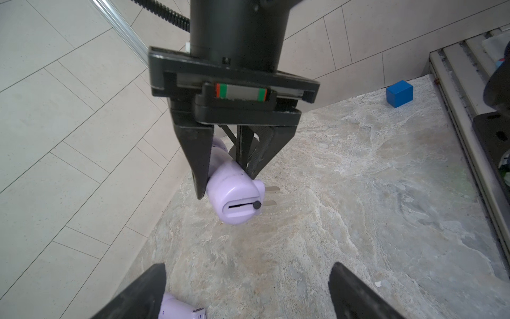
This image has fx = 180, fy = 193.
Q1. Horizontal and vertical move so the jaws point at the blue block? (in cm)
A1. 28.2 centimeters right, 5.3 centimeters up.

Q2. How far forward is the blue block, measured from the fingertips along where the gripper points? (in cm)
A2. 29.1 centimeters.

